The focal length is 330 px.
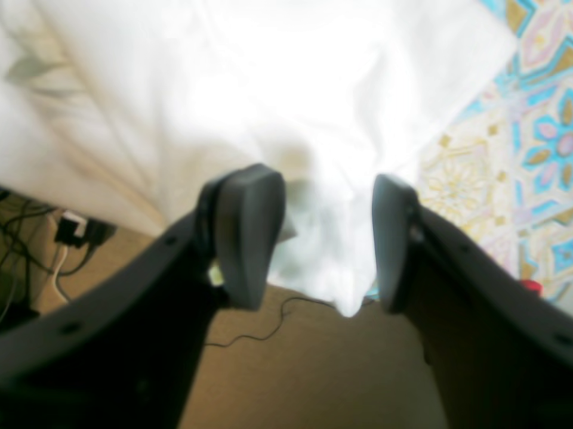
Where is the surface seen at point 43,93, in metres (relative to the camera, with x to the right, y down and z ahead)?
(-0.106, -0.053, 0.152)

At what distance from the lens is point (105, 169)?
164 millimetres

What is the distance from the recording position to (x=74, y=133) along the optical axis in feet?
0.517

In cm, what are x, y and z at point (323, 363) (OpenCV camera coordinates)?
(13.3, 52.9, 115.3)

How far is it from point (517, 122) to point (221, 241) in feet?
0.697

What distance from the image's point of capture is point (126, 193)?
168 mm

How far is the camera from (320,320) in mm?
1098

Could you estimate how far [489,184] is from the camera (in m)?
0.213

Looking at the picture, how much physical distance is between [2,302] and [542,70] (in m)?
1.218

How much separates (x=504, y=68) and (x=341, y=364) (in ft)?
3.833

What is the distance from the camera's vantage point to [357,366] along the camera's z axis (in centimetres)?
117.9

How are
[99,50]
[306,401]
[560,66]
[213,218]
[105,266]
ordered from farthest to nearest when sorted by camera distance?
[306,401] > [105,266] > [560,66] > [99,50] > [213,218]

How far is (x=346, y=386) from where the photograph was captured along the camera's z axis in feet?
3.941

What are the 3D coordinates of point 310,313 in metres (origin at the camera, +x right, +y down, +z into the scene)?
(0.083, 0.328, 1.083)

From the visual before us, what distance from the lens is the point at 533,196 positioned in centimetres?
22.0

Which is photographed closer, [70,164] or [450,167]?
[70,164]

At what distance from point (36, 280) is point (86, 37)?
101.5 centimetres

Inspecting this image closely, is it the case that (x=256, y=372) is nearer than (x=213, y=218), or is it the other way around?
(x=213, y=218)

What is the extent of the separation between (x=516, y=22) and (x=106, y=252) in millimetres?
1001

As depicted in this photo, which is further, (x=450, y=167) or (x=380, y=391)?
(x=380, y=391)

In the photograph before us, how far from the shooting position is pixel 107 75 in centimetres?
14.7

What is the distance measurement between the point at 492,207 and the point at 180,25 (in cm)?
21.9

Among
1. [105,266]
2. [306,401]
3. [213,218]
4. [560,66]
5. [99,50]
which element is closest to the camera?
[213,218]
